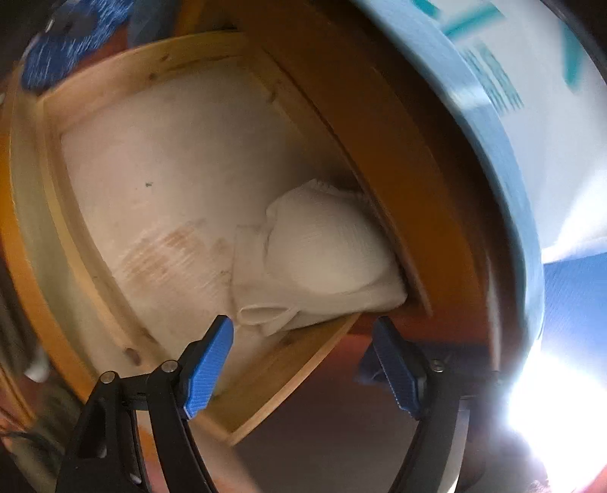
Question: Which is farther out, the point at (252, 84) or the point at (401, 312)? Answer in a sentence.
Answer: Ranking the point at (252, 84) and the point at (401, 312) by depth, the farther comes out as the point at (252, 84).

Question: Which is farther from the spot the photo was taken from, the point at (189, 412) or the point at (195, 327)? Answer in a sentence.
Answer: Comparing the point at (195, 327) and the point at (189, 412), the more distant object is the point at (195, 327).

Question: does the point at (230, 99) exceed 400 mm in distance from the camera
Yes or no?
Answer: no

Question: From the camera, how far is the point at (247, 168)? (Unit: millimeters) Answer in a sentence.
Answer: The image puts the point at (247, 168) at a depth of 244 mm.

Question: how far between the point at (401, 312) and the point at (189, 412)
(Unit: millimeters) Answer in a sentence.
Answer: The direct distance between the point at (401, 312) and the point at (189, 412) works out to 205 mm.

Question: How much distance lies between the point at (195, 327) and the point at (230, 99), point to point? (Unit: millimeters) Answer in a sentence.
Answer: The 3D distance between the point at (195, 327) and the point at (230, 99) comes to 271 mm.

Question: Quick sanity check: the point at (291, 323) more than 100 mm out from the camera? Yes or no?
Answer: yes

